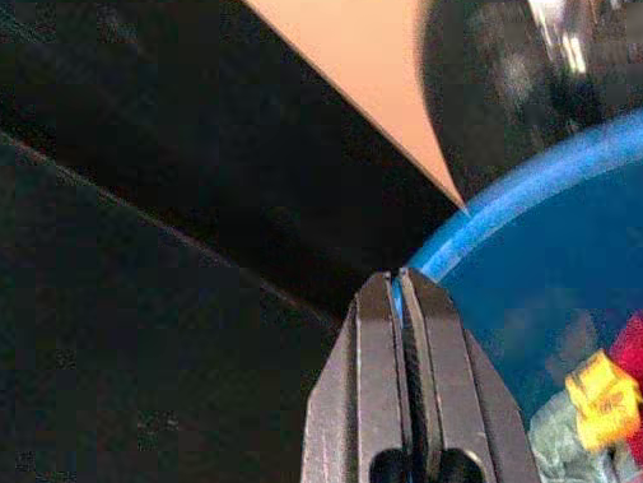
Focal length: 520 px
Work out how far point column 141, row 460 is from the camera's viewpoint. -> 314 millimetres from the camera.
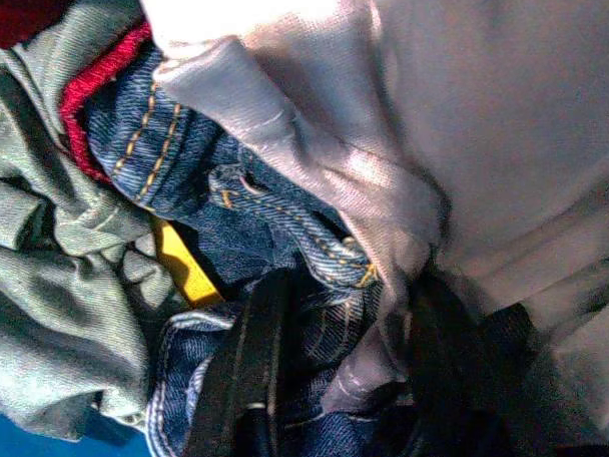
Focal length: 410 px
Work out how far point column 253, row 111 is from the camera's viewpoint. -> 60 millimetres from the camera.
